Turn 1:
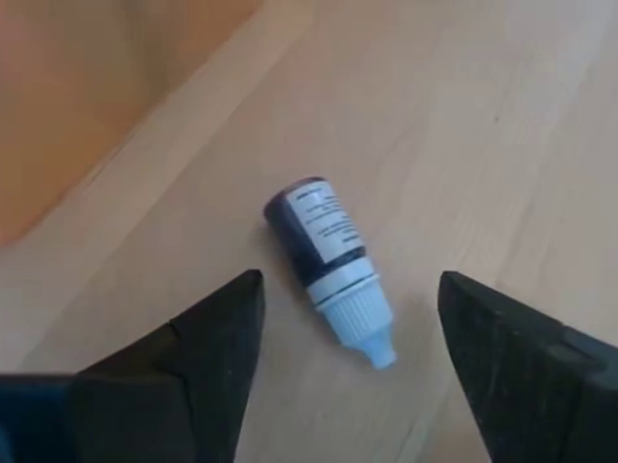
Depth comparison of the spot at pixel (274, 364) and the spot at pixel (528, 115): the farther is the spot at pixel (528, 115).
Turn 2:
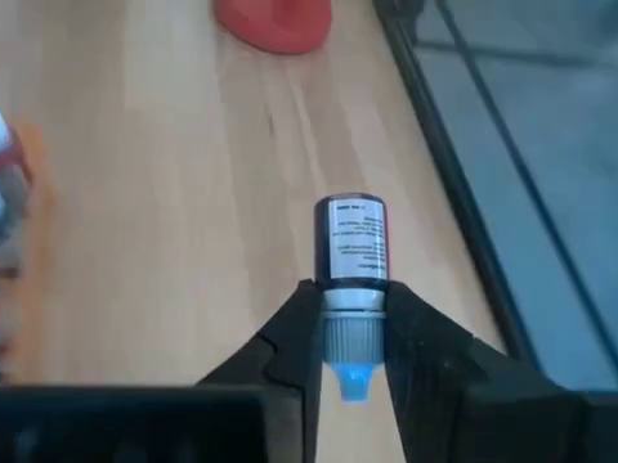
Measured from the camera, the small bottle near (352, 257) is 0.096 metres away.
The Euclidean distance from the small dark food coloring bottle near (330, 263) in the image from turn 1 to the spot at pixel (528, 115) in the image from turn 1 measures 0.097 metres.
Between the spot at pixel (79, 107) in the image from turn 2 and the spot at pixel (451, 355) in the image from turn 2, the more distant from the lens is the spot at pixel (79, 107) in the image from turn 2.
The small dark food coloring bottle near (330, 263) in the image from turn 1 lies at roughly 0.098 metres from the camera.
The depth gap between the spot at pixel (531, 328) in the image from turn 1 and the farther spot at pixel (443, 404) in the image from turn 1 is 0.031 metres.
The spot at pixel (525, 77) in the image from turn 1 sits 0.149 metres from the camera.
